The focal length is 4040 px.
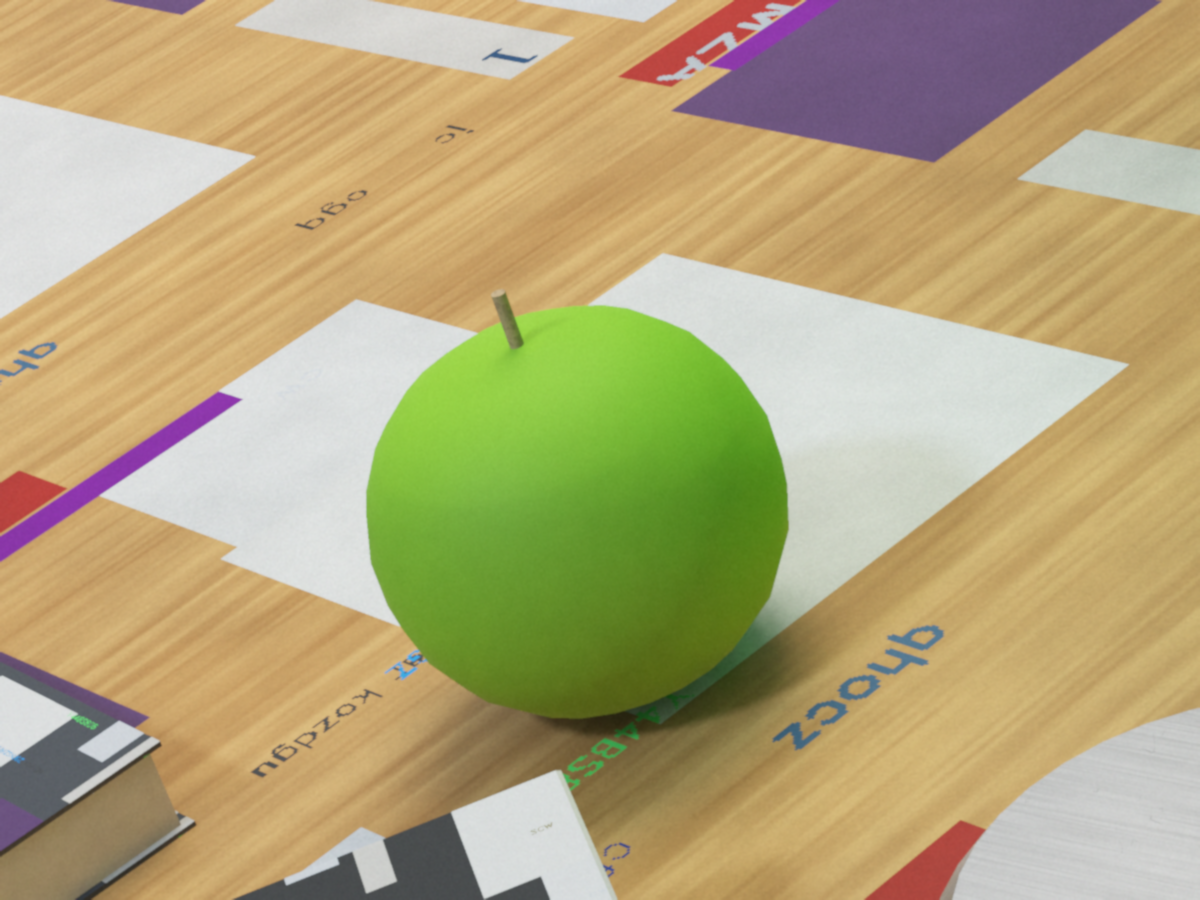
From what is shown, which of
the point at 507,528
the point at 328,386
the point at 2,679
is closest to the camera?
the point at 507,528

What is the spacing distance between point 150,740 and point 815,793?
12.0 cm

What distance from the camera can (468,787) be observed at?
687 mm

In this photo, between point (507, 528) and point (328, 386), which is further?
point (328, 386)

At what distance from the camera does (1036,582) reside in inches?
27.08

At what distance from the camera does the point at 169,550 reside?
79.7 centimetres

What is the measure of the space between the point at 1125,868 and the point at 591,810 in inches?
5.50

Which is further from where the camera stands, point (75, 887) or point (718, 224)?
point (718, 224)

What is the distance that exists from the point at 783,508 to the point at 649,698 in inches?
1.54

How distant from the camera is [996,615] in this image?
68.3 cm

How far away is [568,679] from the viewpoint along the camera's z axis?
666 millimetres

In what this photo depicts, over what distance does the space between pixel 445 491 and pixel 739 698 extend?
0.065m

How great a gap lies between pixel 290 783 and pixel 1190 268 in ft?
0.655

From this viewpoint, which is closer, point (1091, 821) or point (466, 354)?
point (1091, 821)

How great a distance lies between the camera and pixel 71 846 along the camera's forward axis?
691 mm

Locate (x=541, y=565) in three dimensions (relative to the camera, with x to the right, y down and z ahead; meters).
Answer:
(-0.009, 0.019, 0.654)

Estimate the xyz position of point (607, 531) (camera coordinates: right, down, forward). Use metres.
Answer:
(0.001, 0.013, 0.653)

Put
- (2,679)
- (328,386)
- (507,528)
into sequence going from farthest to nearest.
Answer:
(328,386), (2,679), (507,528)

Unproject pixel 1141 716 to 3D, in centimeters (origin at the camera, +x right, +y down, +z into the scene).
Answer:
(8.6, 4.2, 64.4)

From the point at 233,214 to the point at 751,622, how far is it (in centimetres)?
28.7

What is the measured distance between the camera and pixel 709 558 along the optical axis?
66.1 centimetres

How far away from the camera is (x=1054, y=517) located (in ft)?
2.310

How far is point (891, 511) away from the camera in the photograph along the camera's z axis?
28.47 inches
